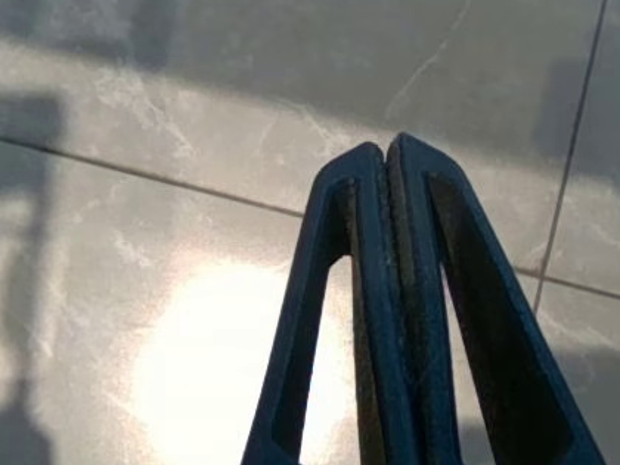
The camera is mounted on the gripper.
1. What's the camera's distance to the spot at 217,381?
Looks like 64.3 cm.
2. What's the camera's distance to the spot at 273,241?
Looks like 65.4 cm.
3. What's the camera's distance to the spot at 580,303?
Looks like 63.4 cm.
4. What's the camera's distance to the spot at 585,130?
Looks like 65.6 cm.
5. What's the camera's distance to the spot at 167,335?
Looks like 65.0 cm.
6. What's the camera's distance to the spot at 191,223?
Looks like 66.2 cm.
